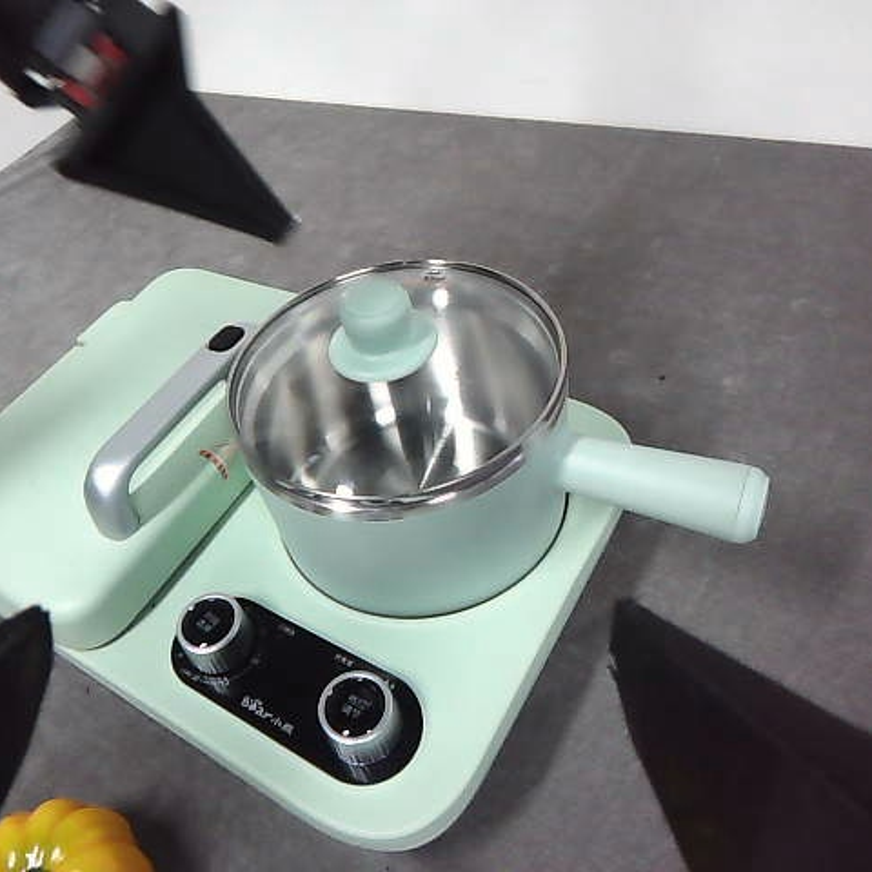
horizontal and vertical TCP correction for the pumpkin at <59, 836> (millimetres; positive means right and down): -120, 225
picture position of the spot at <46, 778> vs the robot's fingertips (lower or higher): lower
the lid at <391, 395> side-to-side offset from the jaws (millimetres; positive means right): 26
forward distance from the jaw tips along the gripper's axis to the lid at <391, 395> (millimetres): 234
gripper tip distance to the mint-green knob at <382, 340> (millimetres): 240
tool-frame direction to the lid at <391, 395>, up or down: down
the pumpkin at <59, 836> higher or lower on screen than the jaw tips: lower
